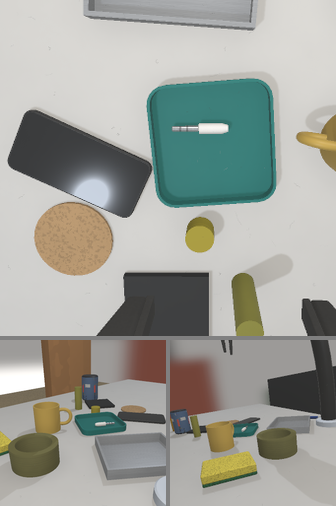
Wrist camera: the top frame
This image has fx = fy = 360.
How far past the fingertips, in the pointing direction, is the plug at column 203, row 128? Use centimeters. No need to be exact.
28 cm.

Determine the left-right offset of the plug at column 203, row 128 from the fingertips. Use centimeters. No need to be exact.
Left 2 cm.

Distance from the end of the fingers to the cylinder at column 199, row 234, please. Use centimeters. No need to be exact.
29 cm.

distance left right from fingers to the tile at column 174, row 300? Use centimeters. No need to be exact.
Left 6 cm.

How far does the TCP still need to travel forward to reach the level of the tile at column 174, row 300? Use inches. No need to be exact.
12 in.

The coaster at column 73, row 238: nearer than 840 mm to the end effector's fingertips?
Yes.

